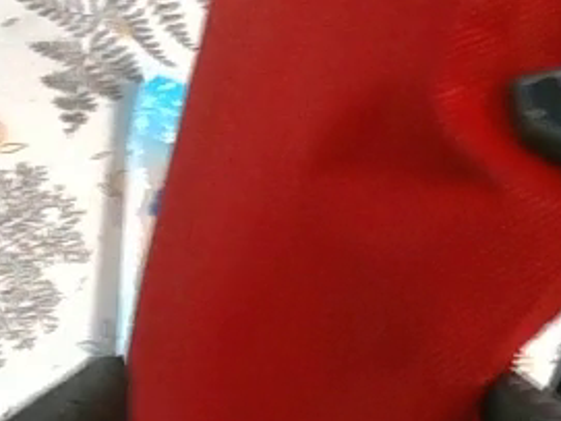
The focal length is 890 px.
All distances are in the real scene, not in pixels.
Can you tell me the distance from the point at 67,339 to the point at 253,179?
16.7cm

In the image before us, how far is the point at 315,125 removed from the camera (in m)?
0.17

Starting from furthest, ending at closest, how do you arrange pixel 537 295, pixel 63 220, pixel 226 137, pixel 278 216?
pixel 63 220 → pixel 226 137 → pixel 278 216 → pixel 537 295

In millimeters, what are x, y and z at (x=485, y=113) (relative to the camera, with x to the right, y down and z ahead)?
(33, -16, 145)

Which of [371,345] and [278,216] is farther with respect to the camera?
[278,216]

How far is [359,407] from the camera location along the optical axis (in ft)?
0.49

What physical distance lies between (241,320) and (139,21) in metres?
0.20

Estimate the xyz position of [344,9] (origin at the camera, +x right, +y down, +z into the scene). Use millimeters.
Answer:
(12, -38, 174)

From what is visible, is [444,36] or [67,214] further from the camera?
[67,214]

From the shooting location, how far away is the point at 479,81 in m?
0.15

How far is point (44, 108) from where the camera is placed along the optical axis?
31.8 cm

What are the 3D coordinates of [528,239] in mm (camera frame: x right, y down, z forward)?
(37, 4, 133)

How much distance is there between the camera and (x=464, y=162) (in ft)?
0.46

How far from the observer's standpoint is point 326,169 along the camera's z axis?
0.16 metres

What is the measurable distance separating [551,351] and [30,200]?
322 millimetres

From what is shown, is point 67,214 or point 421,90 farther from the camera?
point 67,214

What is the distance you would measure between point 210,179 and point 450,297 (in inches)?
2.83

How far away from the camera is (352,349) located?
0.15 metres

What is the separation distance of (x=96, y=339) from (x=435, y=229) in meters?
0.21

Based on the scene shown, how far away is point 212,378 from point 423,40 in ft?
0.25

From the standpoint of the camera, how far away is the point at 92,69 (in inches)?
12.99

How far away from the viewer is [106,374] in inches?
5.35

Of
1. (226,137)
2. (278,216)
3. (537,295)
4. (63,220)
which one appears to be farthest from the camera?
(63,220)
